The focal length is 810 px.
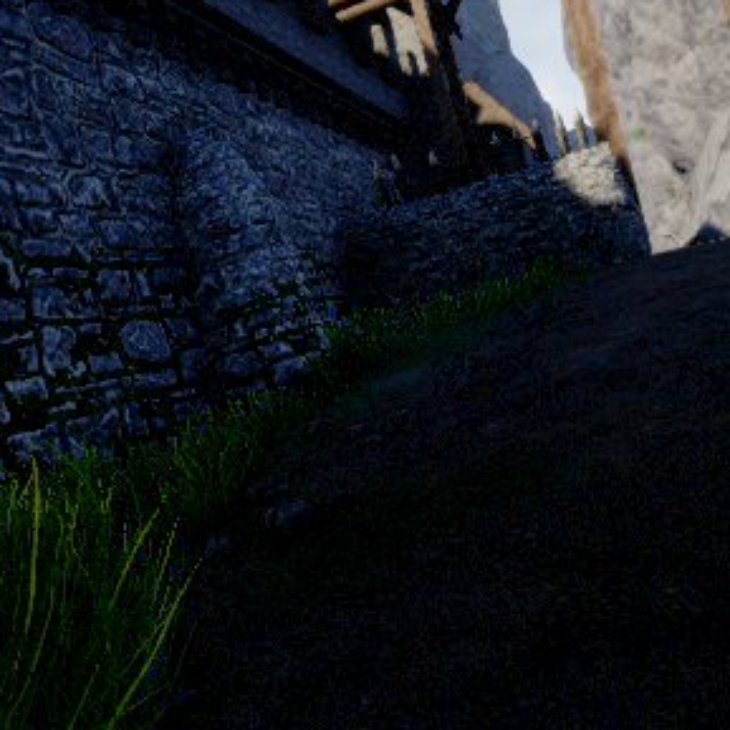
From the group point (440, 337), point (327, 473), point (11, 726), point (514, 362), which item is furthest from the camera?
point (440, 337)

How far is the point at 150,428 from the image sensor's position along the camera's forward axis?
41.5 feet

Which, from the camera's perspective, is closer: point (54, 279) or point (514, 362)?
point (514, 362)

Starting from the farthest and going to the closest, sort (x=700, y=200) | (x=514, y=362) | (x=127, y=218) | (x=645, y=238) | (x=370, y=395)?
(x=700, y=200), (x=645, y=238), (x=127, y=218), (x=370, y=395), (x=514, y=362)

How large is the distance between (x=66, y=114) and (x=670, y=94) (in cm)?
5353

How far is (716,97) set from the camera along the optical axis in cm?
5175

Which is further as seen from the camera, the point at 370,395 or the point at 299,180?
the point at 299,180

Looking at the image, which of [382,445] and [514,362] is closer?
[382,445]

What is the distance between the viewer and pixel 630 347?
893cm

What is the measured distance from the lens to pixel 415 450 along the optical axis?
24.6 feet

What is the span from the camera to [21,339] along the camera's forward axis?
34.9 feet

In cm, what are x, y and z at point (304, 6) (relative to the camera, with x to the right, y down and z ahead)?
(-154, -962, 2182)

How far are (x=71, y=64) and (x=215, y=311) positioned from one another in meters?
4.55

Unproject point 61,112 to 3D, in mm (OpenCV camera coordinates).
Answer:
(-4520, -3815, 12497)

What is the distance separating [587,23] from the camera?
20641mm

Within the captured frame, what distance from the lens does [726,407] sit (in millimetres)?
6004

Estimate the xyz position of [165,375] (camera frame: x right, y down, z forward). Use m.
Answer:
(-3.18, 0.16, 13.32)

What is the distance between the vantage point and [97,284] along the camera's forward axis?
12295 millimetres

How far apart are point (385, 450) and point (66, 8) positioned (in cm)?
947

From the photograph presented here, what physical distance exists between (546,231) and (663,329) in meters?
11.9

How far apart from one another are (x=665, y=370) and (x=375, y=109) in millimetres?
21373

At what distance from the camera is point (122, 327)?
1260cm

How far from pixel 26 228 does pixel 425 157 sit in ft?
70.1
